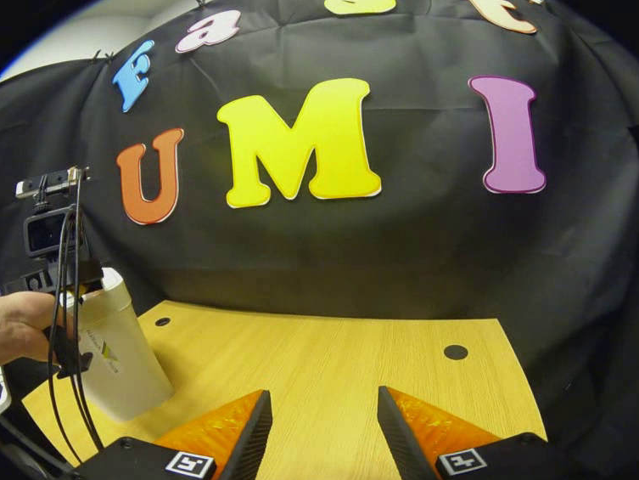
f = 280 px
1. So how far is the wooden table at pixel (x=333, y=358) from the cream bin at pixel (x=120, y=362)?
They're about 424 mm apart.
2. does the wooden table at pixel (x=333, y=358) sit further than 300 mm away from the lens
Yes
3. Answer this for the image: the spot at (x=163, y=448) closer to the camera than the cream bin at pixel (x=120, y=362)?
Yes
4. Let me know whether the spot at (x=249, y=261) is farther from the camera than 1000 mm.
No
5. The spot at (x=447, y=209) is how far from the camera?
I'd say 498 mm.
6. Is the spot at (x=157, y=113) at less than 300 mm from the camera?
No
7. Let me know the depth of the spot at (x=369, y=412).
Roughly 360 mm from the viewpoint.
